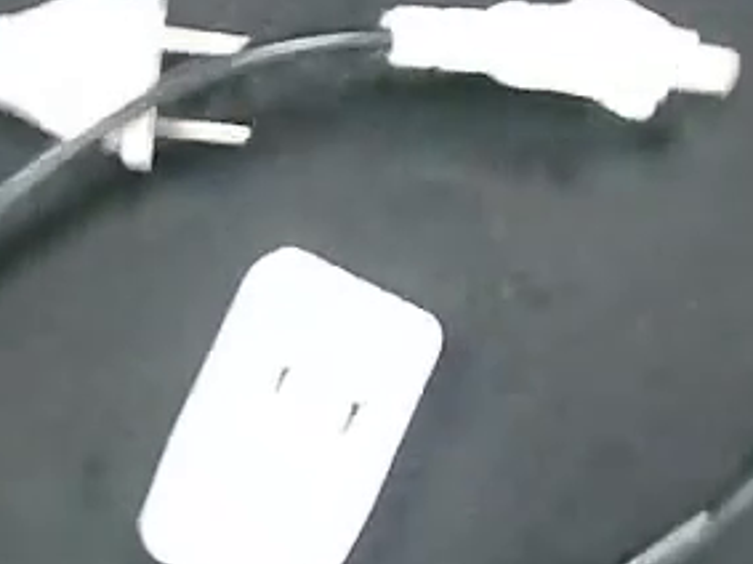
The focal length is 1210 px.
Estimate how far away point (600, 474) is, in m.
0.217
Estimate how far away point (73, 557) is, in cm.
20.1
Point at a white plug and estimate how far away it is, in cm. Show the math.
Pixel: (602, 46)
Edges: (404, 5), (736, 82)
Span in the image = √((736 - 404)² + (82 - 5)²) = 341 px
Real span ≈ 5.8 cm
Distance = focal length × real span / span in the image = 1210 × 5.8 / 341 = 20.6 cm
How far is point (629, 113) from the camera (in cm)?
19.6
